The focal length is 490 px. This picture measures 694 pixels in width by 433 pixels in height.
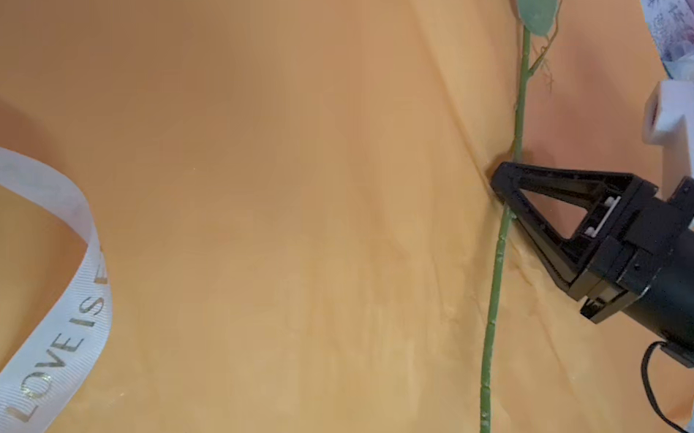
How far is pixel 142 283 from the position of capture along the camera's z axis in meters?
0.201

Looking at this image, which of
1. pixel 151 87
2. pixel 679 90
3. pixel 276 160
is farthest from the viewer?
pixel 679 90

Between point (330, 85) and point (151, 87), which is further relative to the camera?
point (330, 85)

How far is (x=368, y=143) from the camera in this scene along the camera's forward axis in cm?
26.8

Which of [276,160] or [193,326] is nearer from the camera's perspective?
[193,326]

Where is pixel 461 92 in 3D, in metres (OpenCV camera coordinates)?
(0.072, -0.073, 0.312)

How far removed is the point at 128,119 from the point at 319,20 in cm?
10.7

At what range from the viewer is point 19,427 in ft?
0.573

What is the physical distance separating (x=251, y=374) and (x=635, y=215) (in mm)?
195

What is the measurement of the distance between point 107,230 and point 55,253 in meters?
0.019

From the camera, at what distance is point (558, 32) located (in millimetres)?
374

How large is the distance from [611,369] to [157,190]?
1.278 feet

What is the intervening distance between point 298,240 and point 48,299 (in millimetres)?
107

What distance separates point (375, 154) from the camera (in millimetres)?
272

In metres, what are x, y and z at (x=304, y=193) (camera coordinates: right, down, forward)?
(-0.021, -0.010, 0.245)

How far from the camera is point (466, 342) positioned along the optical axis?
0.310m

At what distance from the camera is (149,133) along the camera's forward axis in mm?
204

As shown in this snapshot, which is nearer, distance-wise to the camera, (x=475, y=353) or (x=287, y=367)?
(x=287, y=367)

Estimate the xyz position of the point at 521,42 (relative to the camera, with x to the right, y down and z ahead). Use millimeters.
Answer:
(124, -115, 349)

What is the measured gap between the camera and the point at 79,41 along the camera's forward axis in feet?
0.622

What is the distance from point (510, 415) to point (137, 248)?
0.265 m

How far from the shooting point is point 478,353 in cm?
31.7

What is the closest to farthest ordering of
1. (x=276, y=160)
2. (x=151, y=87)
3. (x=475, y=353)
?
(x=151, y=87) → (x=276, y=160) → (x=475, y=353)
